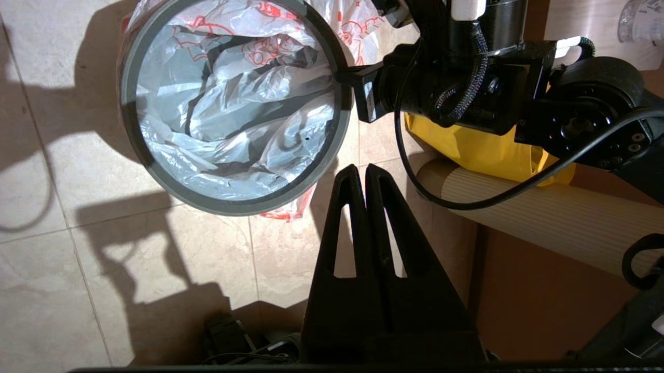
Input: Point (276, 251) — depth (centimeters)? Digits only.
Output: 80.3
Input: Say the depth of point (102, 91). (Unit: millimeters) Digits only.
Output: 552
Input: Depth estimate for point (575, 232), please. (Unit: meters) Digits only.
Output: 0.675
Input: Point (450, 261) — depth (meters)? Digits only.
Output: 1.197
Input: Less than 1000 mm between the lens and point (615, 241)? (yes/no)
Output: Yes.
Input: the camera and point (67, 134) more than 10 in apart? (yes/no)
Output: Yes.
